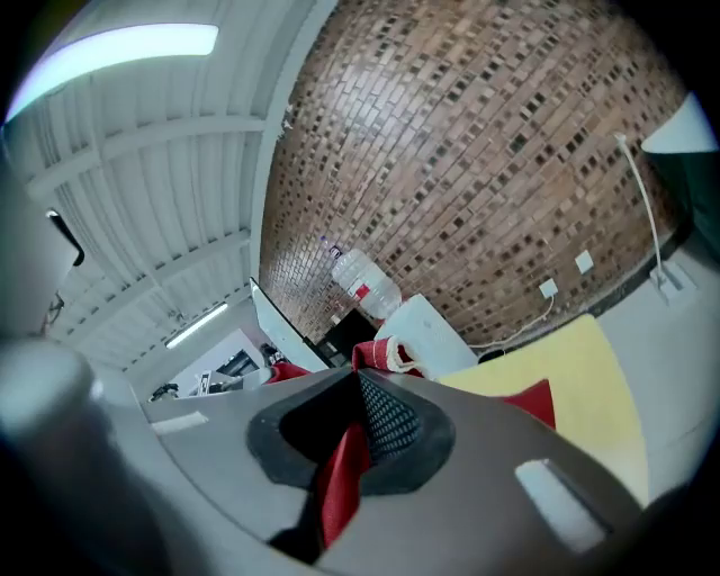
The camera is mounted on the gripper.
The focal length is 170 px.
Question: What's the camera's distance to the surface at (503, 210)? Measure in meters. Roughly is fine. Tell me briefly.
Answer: From the viewpoint of this photo, the surface at (503, 210) is 0.63 m away.

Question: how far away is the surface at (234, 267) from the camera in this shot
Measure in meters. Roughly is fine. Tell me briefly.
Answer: Measured from the camera, the surface at (234, 267) is 2.58 m away.

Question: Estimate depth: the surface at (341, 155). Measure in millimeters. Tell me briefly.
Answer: From the viewpoint of this photo, the surface at (341, 155) is 920 mm away.

